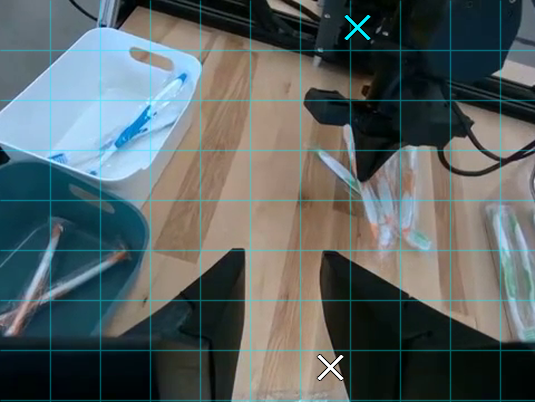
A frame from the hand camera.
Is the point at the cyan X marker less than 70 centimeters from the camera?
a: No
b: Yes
b: Yes
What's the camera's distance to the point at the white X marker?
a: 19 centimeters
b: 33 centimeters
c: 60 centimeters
b: 33 centimeters
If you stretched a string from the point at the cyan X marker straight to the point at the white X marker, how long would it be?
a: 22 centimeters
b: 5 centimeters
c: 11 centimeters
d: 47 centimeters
d: 47 centimeters
